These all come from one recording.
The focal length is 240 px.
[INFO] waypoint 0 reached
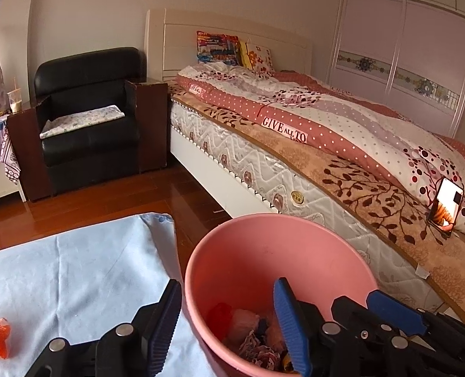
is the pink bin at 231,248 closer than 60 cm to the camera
yes
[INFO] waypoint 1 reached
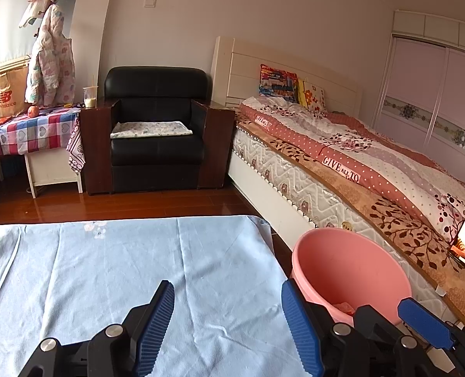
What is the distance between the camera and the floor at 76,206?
approx. 120.4 cm
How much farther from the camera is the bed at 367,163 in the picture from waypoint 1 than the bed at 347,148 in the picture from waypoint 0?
18.4 cm
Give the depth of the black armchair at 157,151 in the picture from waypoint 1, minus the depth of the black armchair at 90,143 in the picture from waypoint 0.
23.0 cm
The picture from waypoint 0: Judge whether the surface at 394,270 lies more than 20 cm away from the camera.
yes
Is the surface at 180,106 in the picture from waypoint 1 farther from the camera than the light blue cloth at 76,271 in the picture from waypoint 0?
yes
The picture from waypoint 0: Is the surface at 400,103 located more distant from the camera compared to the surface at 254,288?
yes
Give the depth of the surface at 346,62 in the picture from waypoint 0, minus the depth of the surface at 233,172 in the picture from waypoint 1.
96.2 cm
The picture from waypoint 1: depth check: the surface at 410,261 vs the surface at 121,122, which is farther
the surface at 121,122
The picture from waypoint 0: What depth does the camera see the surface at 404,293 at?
approx. 38.9 cm
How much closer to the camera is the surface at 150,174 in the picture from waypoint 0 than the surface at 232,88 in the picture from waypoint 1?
50.6 cm
